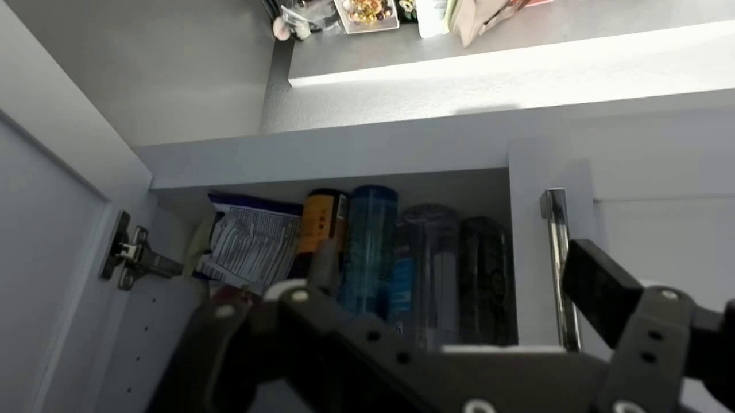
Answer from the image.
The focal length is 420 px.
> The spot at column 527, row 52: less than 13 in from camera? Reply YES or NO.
NO
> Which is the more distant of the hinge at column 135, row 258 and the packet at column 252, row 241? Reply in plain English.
The packet is farther.
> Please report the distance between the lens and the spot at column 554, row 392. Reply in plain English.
The spot at column 554, row 392 sits about 3.3 in away.
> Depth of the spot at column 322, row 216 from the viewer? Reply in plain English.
Around 15.6 in.
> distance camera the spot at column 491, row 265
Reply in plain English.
About 17.2 in from the camera.
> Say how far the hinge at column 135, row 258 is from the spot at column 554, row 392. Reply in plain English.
The distance is about 15.4 in.
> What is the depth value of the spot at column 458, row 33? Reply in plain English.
Roughly 28.6 in.
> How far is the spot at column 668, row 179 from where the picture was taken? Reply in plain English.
Close to 11.7 in.
